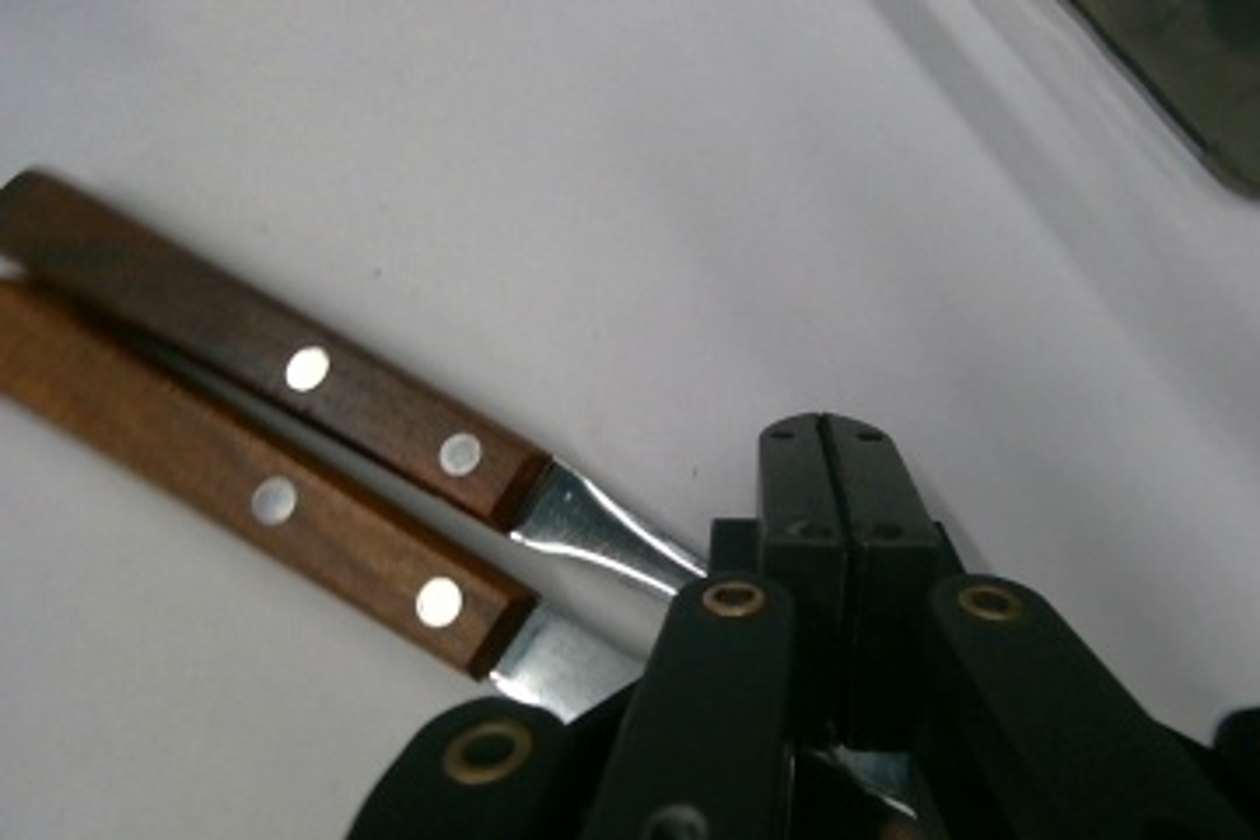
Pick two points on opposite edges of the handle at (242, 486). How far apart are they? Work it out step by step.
Physical size ~ 1.3 cm
Edges: (220, 522), (272, 438)
Apparent size = sqrt((272 - 220)**2 + (522 - 438)**2) = 99 px
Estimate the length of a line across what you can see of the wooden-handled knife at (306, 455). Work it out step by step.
Physical size ~ 2.9 cm
Edges: (255, 542), (366, 356)
Apparent size = sqrt((366 - 255)**2 + (542 - 356)**2) = 217 px
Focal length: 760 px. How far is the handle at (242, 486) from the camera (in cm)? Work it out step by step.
Depth = focal length * physical size / apparent size = 760 * 1.3 / 99 = 10.0 cm
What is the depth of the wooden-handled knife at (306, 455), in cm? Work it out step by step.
Depth = focal length * physical size / apparent size = 760 * 2.9 / 217 = 10.2 cm
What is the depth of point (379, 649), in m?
0.105
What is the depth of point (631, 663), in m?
0.103
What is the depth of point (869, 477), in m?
0.084
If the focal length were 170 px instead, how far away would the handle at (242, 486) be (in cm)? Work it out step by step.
Depth = focal length * physical size / apparent size = 170 * 1.3 / 99 = 2.2 cm
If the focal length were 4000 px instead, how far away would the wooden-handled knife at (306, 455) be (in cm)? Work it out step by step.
Depth = focal length * physical size / apparent size = 4000 * 2.9 / 217 = 53.5 cm
